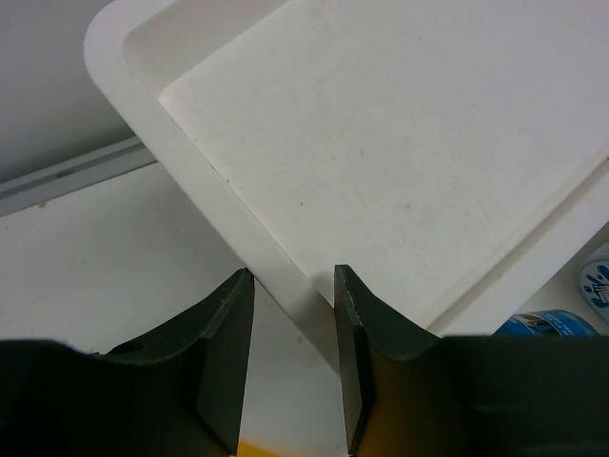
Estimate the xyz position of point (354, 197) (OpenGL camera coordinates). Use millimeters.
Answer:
(22, 17, -174)

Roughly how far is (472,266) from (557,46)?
0.128 m

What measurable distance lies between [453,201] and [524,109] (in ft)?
0.207

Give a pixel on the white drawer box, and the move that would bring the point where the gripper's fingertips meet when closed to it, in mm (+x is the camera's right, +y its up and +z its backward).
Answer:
[400,162], offset (50, 50, -28)

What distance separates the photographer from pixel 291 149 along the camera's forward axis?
0.178 metres

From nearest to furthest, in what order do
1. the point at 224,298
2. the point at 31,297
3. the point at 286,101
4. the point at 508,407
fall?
the point at 508,407 < the point at 224,298 < the point at 286,101 < the point at 31,297

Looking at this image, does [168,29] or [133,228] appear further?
[133,228]

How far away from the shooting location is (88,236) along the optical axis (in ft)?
1.318

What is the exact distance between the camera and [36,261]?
39.6cm

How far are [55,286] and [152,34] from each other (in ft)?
1.089

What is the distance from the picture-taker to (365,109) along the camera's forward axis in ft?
0.599

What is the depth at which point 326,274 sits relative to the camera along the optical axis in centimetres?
16.7

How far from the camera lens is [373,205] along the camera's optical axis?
17.3cm

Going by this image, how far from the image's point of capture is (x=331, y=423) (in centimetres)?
36.6

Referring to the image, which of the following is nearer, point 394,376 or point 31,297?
point 394,376

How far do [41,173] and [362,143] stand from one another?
1.382 feet

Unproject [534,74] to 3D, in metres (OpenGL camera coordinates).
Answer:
(0.117, 0.082, -0.189)

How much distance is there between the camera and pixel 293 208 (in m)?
0.172
